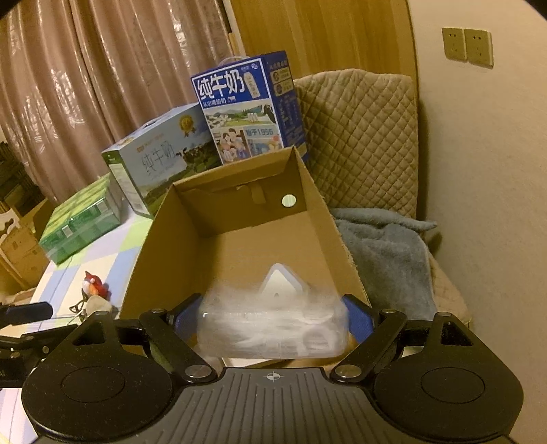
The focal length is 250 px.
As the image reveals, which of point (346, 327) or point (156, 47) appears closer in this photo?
point (346, 327)

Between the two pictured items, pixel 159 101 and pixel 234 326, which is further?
pixel 159 101

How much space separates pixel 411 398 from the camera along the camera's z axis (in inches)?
1.69

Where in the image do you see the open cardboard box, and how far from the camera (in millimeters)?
[160, 232], 326 millimeters

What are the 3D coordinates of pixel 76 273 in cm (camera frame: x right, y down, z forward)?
(-50.4, 9.6, 50.8)

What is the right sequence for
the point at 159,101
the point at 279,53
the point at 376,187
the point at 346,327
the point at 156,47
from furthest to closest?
the point at 159,101
the point at 156,47
the point at 376,187
the point at 279,53
the point at 346,327

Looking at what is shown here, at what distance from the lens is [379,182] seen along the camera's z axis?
711 millimetres

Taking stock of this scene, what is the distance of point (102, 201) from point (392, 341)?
2.299 feet

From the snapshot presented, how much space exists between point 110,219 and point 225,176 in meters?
0.42

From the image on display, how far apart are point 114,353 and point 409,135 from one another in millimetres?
787

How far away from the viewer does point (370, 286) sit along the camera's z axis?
1.952 feet

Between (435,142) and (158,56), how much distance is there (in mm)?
1412

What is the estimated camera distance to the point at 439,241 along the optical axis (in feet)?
2.55

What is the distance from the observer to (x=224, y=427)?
39 mm

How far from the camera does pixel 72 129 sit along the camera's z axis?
119.6 cm

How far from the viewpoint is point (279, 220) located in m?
0.46

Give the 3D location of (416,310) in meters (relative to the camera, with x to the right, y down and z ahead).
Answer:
(0.358, 0.186, 0.548)

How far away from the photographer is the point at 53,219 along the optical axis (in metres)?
0.58
